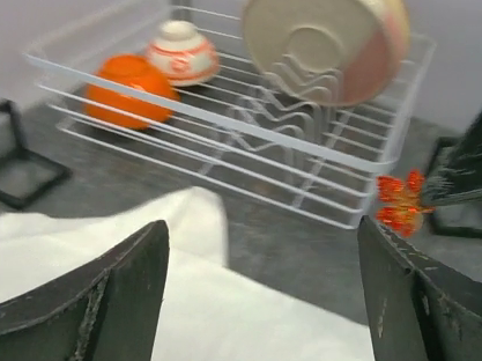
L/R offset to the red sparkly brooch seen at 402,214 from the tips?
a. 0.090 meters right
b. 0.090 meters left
a
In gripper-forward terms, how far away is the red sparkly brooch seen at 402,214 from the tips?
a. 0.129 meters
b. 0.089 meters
b
